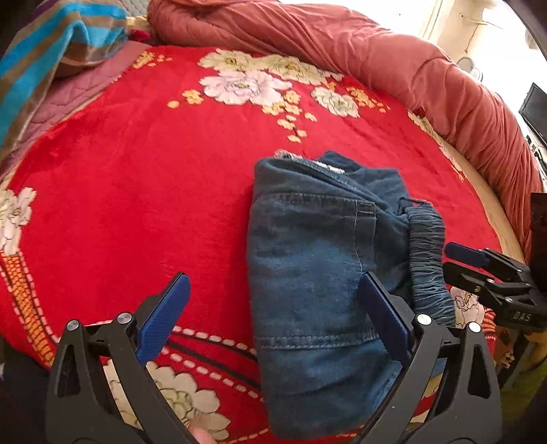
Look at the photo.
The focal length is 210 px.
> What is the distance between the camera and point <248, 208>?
Close to 0.18 m.
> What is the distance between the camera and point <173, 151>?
Close to 0.20 m.
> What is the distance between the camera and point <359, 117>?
Close to 0.35 m.
